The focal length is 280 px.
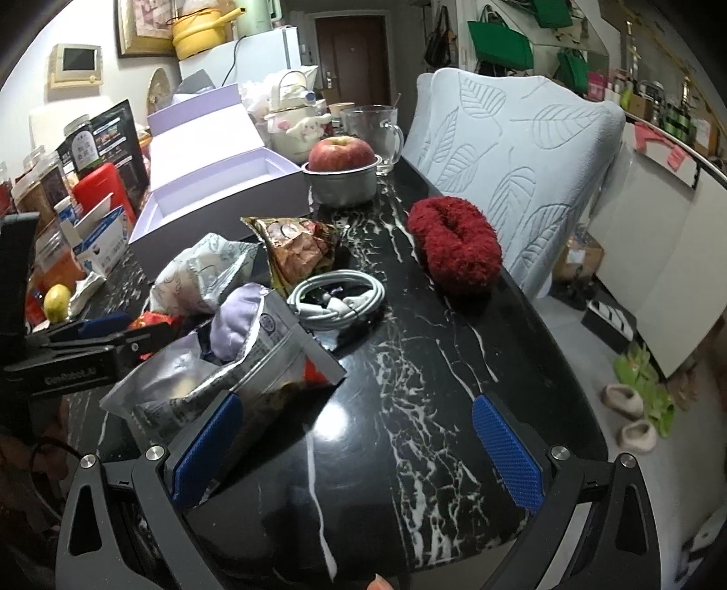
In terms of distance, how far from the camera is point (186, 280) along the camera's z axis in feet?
0.572

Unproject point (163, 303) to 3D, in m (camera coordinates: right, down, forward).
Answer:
(-0.152, -0.005, 0.182)

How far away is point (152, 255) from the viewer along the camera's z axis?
0.249 metres

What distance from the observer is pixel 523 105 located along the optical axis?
11.83 inches

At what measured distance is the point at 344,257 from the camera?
0.847 feet

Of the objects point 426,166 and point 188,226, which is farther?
point 426,166

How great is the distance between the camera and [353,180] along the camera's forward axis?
283 millimetres

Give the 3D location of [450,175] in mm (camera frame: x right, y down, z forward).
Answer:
(173, -249, 459)

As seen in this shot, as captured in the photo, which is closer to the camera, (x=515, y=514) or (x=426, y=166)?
(x=515, y=514)

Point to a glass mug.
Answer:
(376, 132)

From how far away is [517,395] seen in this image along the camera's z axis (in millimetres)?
151

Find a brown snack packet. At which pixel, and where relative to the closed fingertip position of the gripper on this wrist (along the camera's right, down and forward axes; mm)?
(296, 245), offset (-47, -85, 73)

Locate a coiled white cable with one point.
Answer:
(341, 299)

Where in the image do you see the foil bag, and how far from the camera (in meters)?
(236,376), 0.121 meters

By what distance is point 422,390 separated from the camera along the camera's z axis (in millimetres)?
162

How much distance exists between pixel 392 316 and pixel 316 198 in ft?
0.638

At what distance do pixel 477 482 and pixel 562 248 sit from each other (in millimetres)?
313

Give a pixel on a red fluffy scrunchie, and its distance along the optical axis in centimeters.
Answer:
(454, 245), 18.5 centimeters

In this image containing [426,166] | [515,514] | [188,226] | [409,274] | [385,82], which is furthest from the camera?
[385,82]

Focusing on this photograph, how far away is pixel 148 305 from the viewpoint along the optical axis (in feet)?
0.784

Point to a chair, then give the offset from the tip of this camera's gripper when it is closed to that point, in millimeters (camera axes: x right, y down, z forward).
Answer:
[522, 159], offset (235, -253, 180)

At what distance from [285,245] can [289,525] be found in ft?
0.604

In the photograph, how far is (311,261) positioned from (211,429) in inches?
5.75
